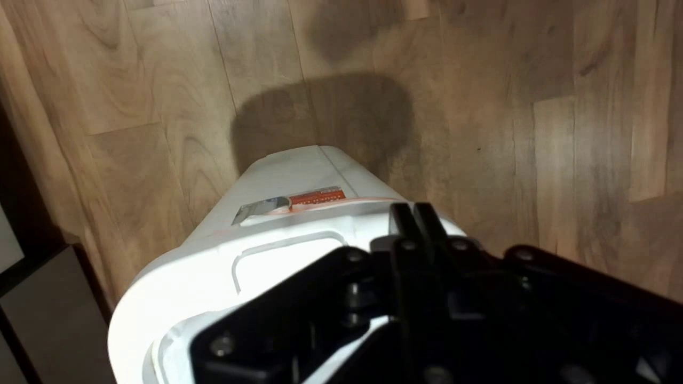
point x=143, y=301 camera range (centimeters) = 28.8
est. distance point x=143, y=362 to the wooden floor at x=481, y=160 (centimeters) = 81.1
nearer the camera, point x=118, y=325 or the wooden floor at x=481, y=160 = point x=118, y=325
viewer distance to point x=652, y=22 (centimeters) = 88.9
